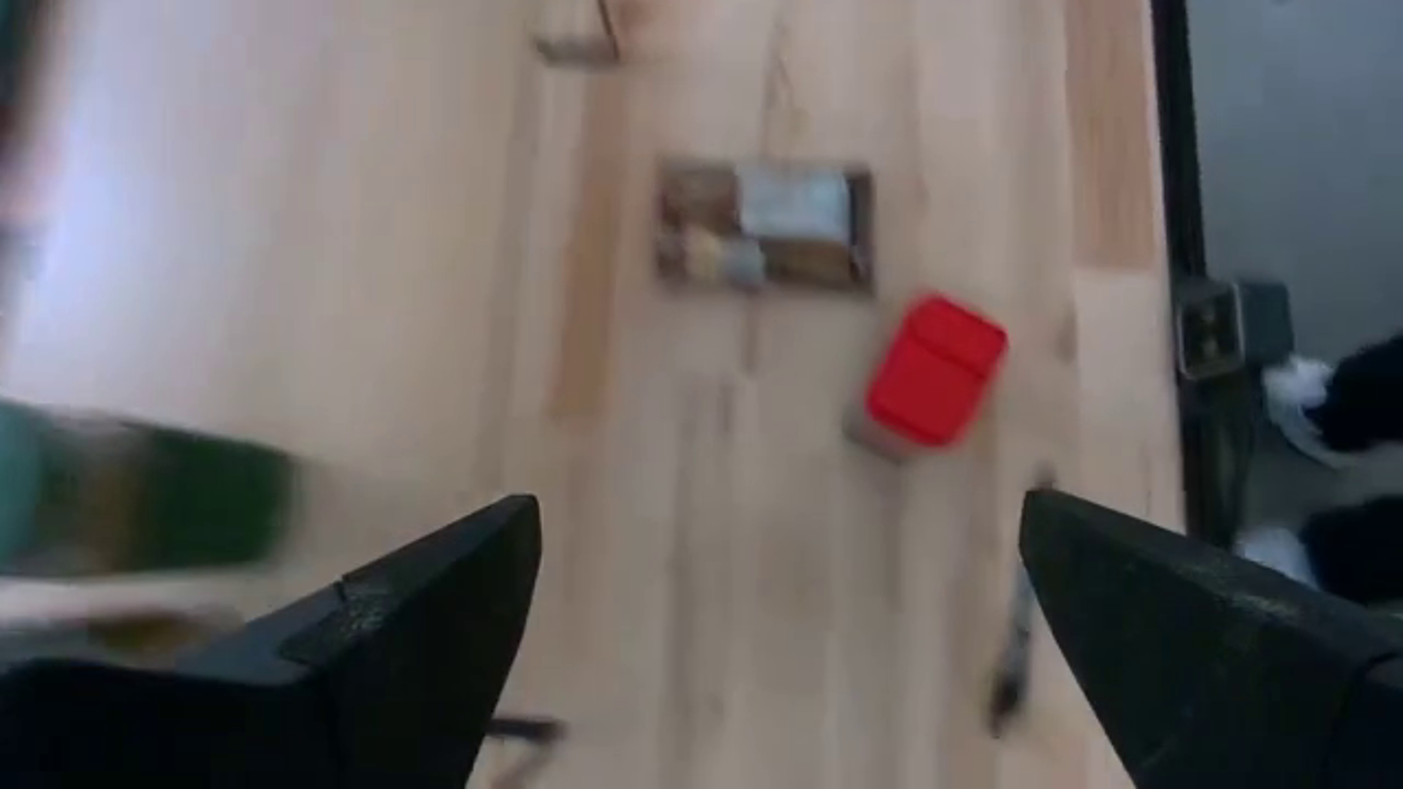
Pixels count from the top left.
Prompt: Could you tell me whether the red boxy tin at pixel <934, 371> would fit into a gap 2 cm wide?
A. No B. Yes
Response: A. No

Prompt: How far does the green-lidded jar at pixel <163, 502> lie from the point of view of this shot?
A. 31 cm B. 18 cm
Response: A. 31 cm

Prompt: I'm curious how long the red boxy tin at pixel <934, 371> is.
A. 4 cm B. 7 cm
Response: B. 7 cm

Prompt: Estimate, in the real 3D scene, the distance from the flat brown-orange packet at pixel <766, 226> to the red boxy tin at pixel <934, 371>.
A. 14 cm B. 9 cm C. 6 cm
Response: A. 14 cm

